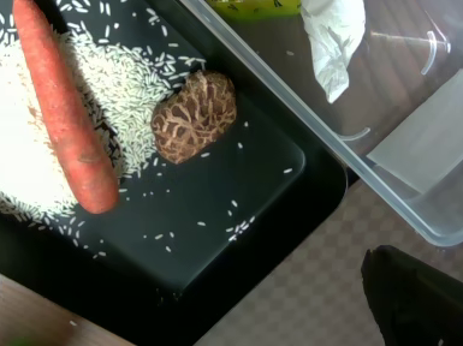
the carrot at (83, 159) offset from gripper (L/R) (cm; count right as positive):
-6
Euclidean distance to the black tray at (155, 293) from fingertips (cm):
24
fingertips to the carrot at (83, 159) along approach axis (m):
0.13
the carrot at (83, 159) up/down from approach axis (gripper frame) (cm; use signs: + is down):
4
